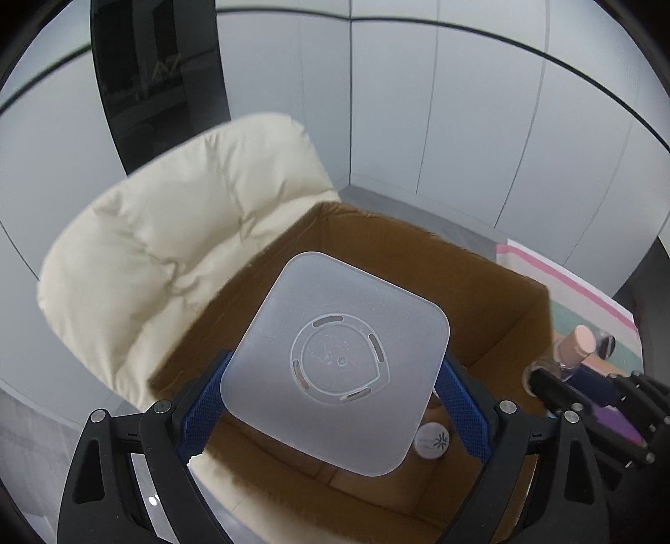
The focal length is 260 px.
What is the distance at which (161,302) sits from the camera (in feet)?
0.98

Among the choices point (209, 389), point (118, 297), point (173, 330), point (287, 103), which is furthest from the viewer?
point (287, 103)

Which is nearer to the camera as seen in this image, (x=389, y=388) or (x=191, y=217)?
(x=389, y=388)

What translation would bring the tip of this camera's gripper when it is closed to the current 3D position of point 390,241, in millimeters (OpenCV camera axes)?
(67, -84, 161)

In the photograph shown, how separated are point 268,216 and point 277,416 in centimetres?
37.9

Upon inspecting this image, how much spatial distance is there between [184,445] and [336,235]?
0.959 ft

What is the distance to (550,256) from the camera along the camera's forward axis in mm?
992

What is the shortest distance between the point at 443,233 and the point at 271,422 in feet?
4.28

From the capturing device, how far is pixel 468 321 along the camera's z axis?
308mm

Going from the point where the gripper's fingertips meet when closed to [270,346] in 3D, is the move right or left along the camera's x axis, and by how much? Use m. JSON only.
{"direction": "left", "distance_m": 0.024}

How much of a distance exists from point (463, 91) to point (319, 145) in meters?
0.73

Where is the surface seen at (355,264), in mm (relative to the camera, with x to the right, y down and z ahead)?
(30, -25, 343)

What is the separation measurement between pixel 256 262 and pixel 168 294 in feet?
0.59

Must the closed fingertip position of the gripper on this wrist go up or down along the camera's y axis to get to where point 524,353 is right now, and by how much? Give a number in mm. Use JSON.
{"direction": "down", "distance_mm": 43}

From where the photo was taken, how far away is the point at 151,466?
4.1cm

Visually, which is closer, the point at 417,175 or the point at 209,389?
the point at 209,389

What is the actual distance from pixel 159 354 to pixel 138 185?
22.5cm

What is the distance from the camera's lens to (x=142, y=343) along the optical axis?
0.25 metres

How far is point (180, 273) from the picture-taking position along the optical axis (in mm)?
328

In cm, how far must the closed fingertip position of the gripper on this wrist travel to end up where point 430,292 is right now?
22.0

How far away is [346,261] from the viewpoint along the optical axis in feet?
1.14

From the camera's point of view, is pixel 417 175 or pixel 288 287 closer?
pixel 288 287

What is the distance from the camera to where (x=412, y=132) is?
1062 mm

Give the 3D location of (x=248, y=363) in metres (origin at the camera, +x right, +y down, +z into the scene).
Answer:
(-0.033, 0.031, 0.094)

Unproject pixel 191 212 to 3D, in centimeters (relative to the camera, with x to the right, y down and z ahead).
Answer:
(-20.0, -10.1, 31.4)

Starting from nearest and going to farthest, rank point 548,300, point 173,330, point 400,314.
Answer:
point 400,314 < point 548,300 < point 173,330

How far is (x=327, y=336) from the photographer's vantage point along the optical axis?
99 mm
